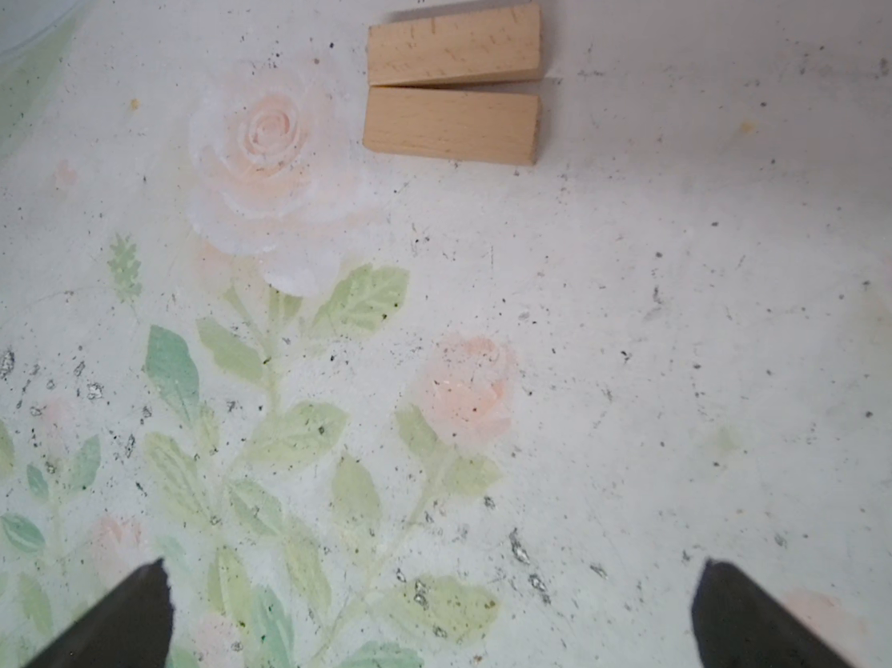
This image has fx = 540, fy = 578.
What does the tan plank seen at 467,47 measure lengthwise?
Answer:
7.4 cm
